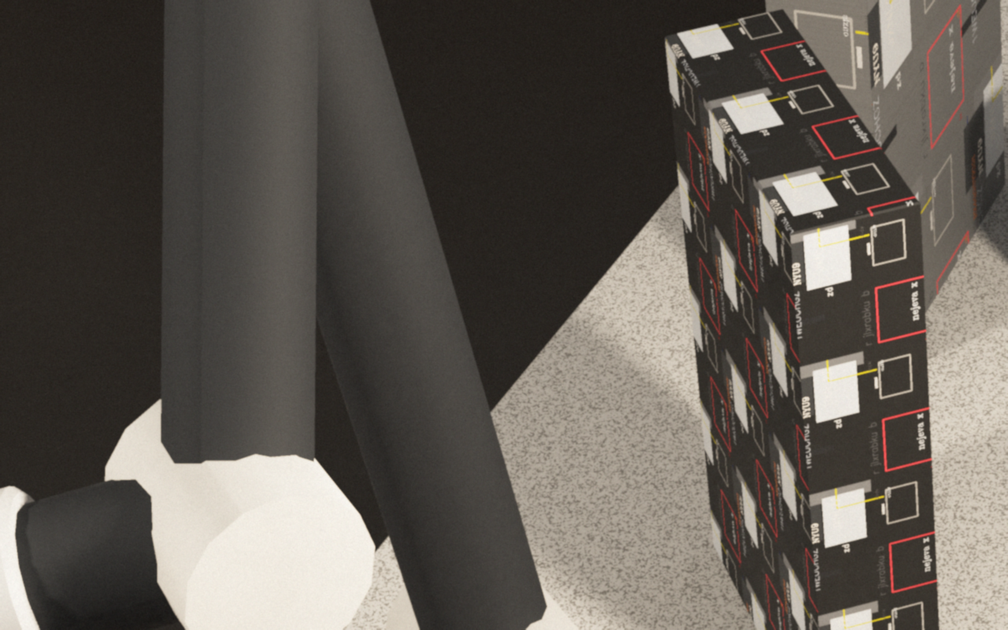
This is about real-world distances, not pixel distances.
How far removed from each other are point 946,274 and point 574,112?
4.723ft

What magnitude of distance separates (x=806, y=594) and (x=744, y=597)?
0.447 ft

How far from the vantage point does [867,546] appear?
55.03 inches

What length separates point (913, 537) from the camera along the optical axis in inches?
55.19

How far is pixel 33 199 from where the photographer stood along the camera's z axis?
316.4cm

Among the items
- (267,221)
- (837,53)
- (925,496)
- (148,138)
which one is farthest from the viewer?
(148,138)

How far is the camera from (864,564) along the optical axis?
4.603 ft

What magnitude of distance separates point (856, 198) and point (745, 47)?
0.440 ft

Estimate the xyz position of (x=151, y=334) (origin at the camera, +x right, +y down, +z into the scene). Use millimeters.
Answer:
(-324, 18, 2951)

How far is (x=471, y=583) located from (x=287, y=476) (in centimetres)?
22.5

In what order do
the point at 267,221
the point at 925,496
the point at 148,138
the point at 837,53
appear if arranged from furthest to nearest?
the point at 148,138, the point at 837,53, the point at 925,496, the point at 267,221

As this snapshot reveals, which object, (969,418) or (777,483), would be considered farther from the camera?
(969,418)

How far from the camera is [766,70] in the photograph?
1.401 m

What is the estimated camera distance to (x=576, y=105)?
125.74 inches

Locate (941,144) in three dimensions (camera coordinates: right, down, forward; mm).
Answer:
(234, -91, 1718)

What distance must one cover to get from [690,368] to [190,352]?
2.270 ft

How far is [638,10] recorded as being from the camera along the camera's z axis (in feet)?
10.938

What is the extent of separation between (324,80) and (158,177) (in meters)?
2.071

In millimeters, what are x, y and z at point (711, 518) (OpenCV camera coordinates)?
(103, 101, 1594)

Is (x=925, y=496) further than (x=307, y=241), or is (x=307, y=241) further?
(x=925, y=496)

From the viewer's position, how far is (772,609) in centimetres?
150.4

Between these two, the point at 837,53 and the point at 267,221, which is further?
the point at 837,53

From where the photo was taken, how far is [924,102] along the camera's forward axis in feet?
5.514
